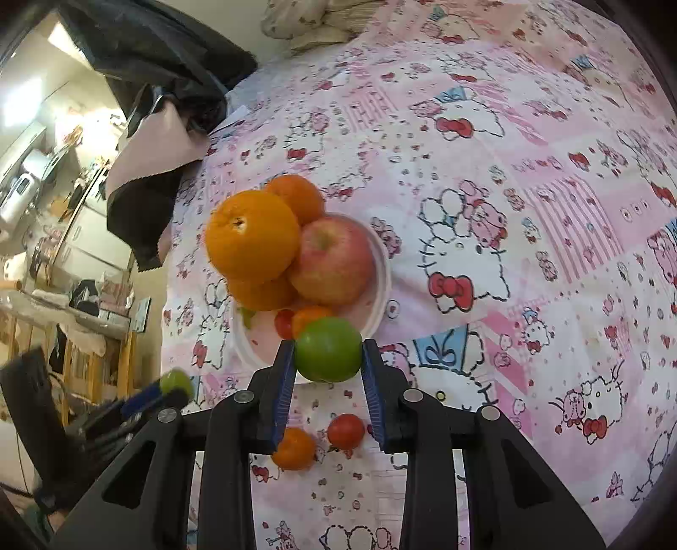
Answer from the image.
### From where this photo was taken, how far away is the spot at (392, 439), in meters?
approximately 0.062 m

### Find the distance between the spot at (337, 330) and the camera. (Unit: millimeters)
approximately 124 mm

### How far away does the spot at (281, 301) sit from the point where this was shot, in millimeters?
approximately 268 mm

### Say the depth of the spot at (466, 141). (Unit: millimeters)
approximately 247 mm

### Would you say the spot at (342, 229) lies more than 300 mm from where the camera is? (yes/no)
no

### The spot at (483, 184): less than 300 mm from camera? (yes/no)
yes

